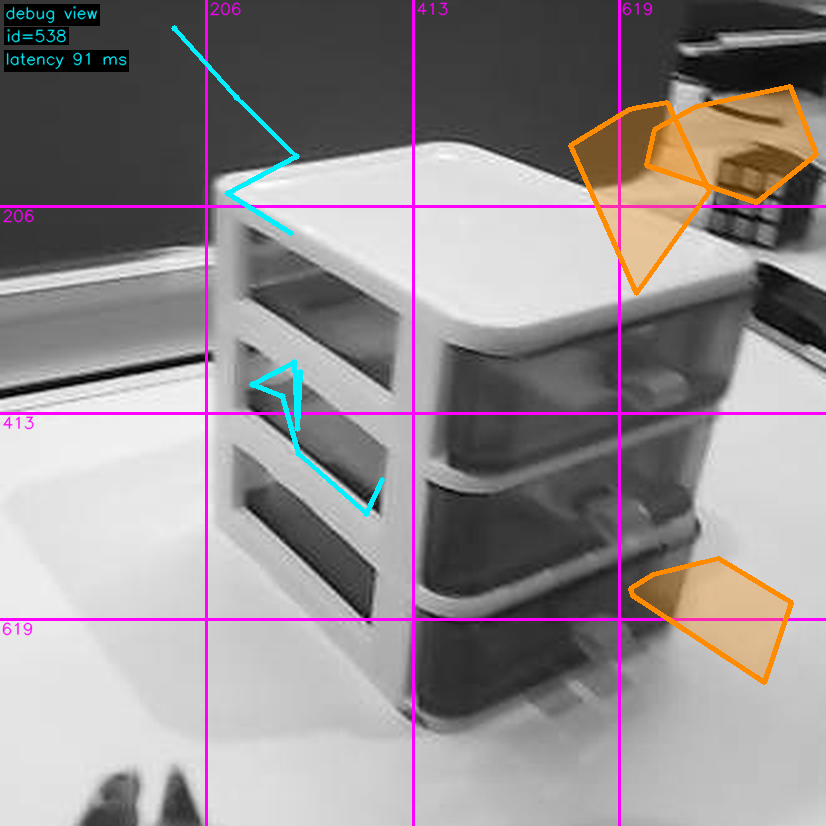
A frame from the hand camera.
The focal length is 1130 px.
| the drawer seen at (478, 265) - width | 7.7 inches |
